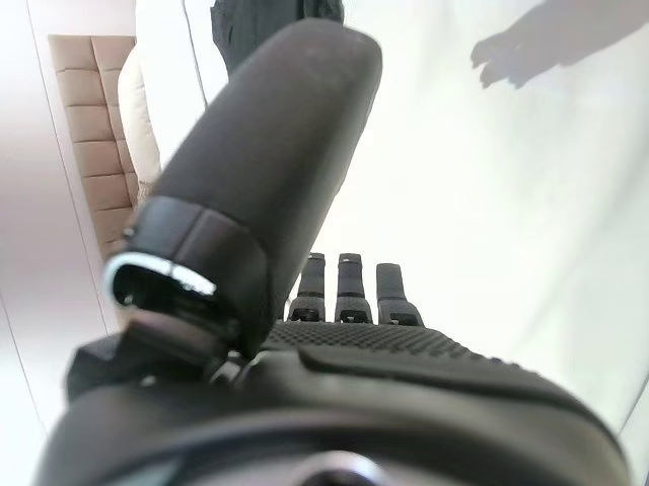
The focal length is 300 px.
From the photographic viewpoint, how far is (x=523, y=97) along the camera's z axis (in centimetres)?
28.6

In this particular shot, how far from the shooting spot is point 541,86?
28.0cm

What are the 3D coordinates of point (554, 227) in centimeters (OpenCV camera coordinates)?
(25.0, -1.3, 30.1)

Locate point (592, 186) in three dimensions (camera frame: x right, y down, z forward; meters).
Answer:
(0.274, -0.050, 0.285)

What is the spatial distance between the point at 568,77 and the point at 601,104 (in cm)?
3.8

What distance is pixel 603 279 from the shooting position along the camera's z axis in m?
0.303

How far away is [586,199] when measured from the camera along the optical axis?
288mm

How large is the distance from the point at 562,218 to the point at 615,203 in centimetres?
4.5

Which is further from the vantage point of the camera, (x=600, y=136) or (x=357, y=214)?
(x=357, y=214)

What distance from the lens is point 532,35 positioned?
0.273 m

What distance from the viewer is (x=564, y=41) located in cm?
26.6

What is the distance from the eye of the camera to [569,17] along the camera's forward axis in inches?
10.30

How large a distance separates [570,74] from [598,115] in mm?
45

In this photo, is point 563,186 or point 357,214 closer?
point 563,186

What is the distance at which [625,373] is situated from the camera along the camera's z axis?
0.326m

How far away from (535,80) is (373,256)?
0.831 feet

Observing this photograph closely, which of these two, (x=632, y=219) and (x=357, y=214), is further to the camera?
(x=357, y=214)

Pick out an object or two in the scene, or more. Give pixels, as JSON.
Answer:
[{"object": "padded headboard", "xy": [97, 133]}]
